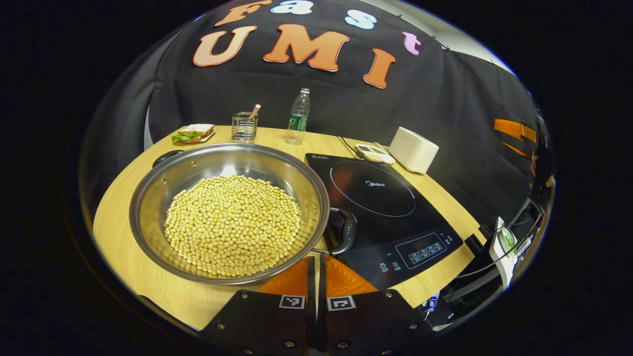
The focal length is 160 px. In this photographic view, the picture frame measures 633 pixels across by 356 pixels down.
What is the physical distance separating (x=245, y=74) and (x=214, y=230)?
0.734 m

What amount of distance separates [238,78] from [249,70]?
6.6 cm

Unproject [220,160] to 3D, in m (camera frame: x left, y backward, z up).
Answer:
(0.180, -0.257, 0.046)

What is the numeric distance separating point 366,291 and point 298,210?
0.558ft

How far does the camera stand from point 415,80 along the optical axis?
2.169 ft

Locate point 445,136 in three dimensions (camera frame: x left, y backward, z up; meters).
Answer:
(-0.935, -0.812, 0.370)

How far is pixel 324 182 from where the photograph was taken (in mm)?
278

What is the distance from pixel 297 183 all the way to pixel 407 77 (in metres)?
1.032

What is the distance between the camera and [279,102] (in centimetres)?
64.5

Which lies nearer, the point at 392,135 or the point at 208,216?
the point at 208,216

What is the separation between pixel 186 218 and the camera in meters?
0.162

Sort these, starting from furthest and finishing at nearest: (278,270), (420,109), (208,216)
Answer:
1. (420,109)
2. (208,216)
3. (278,270)

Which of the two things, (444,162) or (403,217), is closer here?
(403,217)

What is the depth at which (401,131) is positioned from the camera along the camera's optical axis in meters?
0.642

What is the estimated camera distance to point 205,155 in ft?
0.779

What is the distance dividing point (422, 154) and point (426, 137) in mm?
666

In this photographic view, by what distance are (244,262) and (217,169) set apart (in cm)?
20.1

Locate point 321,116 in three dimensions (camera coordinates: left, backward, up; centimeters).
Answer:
(-2.7, -74.5, 37.9)

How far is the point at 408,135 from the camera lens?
23.50 inches

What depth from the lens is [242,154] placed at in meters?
0.269

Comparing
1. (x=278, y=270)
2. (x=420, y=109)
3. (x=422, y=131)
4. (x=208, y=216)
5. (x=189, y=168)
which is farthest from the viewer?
(x=422, y=131)

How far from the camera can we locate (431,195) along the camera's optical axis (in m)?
0.445

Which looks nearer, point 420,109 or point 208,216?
point 208,216
